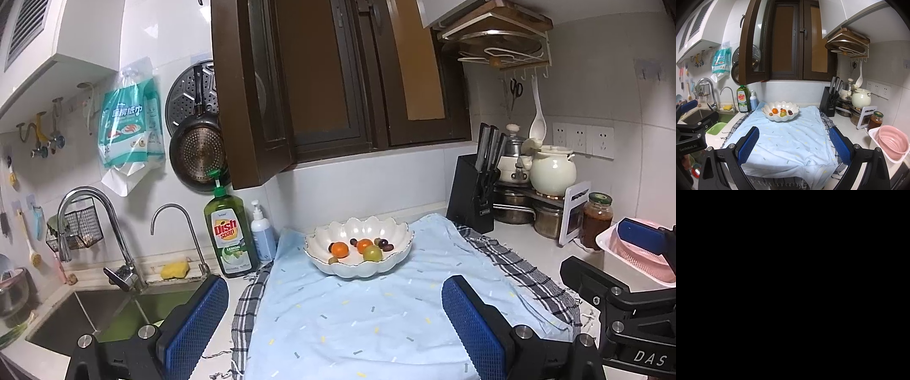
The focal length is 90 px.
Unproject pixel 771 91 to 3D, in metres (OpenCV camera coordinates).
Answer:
(-0.204, -0.077, 0.794)

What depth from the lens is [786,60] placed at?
85.9 cm

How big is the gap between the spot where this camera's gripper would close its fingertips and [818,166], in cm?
27.0

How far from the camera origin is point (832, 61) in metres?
0.801

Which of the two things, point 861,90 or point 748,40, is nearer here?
point 748,40

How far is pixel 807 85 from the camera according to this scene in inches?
31.45

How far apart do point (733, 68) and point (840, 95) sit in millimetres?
985

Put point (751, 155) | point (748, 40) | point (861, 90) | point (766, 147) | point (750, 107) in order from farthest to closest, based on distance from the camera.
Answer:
point (750, 107)
point (861, 90)
point (748, 40)
point (766, 147)
point (751, 155)

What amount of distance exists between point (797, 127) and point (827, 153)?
256 millimetres

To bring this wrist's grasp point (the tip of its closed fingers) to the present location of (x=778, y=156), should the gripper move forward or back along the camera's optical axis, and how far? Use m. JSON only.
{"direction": "forward", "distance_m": 0.197}

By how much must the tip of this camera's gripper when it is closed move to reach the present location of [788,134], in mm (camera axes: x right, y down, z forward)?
(-35, 153, 355)

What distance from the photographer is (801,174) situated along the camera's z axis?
245mm

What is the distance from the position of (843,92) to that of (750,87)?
2.689ft

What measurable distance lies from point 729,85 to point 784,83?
575 mm

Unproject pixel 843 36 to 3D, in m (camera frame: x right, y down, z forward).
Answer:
(0.314, -0.414, 0.407)

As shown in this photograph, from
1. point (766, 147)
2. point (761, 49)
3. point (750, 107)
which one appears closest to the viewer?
point (766, 147)

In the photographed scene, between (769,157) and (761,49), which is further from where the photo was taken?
(761,49)

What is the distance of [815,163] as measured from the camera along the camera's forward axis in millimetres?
286

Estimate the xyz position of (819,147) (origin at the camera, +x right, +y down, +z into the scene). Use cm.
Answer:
(12.0, 22.6, 38.5)

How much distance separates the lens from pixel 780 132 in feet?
1.635

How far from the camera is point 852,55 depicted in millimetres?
599

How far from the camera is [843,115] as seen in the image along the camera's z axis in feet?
2.304

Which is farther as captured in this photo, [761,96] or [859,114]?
[761,96]

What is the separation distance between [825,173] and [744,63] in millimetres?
665

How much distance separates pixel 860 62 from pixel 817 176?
0.772 m

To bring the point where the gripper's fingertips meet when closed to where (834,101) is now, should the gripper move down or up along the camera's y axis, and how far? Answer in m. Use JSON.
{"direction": "up", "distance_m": 0.031}

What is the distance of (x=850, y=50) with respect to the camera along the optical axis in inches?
18.47
